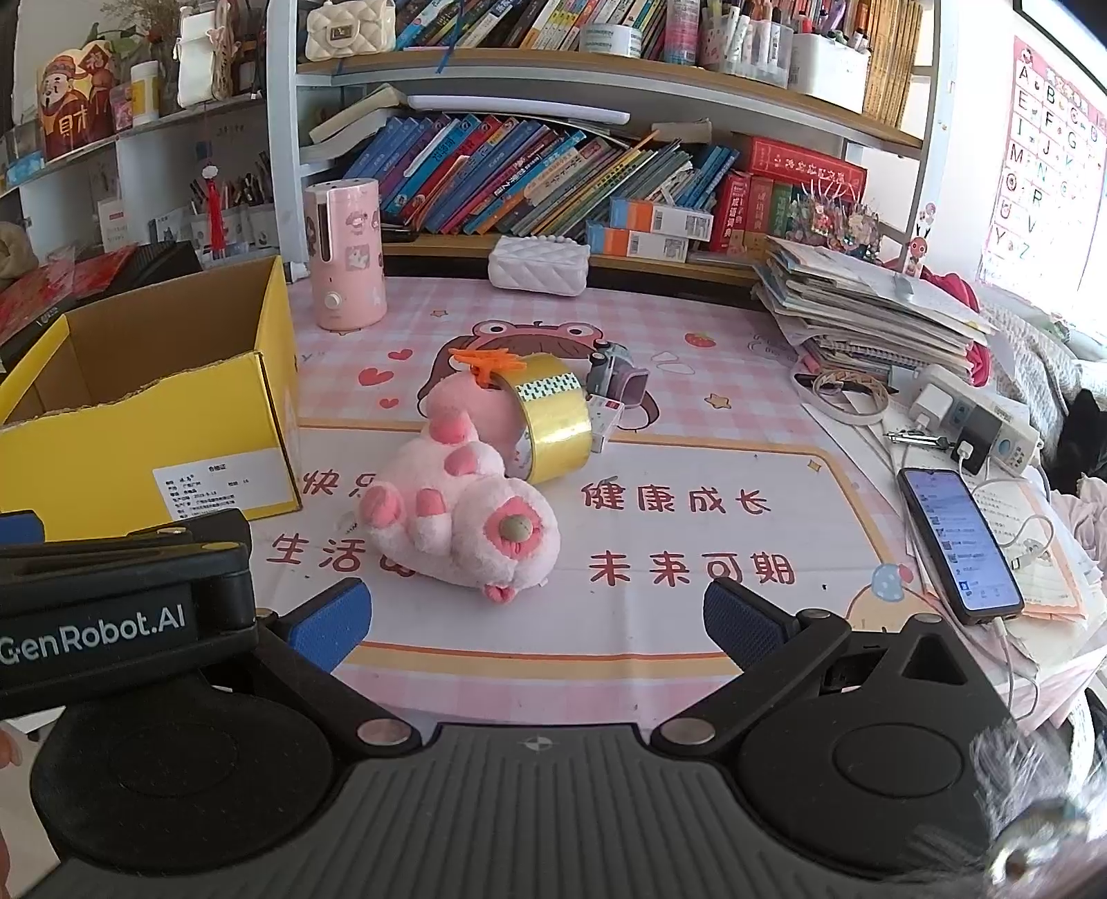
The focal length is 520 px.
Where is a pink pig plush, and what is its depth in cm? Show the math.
Position in the image: (443, 513)
Edge pixels: (398, 454), (520, 588)
Span in the image = √((520 - 398)² + (588 - 454)²) = 181 px
True span ≈ 9.3 cm
Distance from the camera = focal length × true span / span in the image = 520 × 9.3 / 181 = 26.7 cm
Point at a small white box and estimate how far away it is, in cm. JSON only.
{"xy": [605, 410], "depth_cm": 40.4}
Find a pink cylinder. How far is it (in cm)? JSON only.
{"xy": [340, 210], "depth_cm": 45.0}
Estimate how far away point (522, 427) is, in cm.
30.8
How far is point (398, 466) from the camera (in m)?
0.259
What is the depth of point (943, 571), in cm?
28.5
